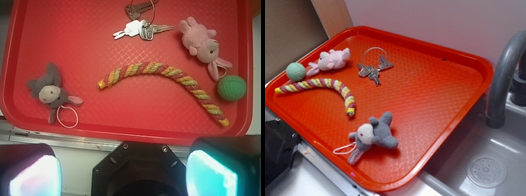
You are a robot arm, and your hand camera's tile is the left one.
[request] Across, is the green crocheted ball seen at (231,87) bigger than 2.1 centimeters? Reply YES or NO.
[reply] YES
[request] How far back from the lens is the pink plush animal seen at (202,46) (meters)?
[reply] 0.271
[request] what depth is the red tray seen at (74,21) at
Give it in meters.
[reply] 0.301
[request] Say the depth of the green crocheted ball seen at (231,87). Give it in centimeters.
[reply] 25.6
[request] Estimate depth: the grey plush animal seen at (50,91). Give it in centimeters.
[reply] 26.5
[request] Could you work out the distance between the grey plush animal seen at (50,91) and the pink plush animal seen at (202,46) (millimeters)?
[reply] 243
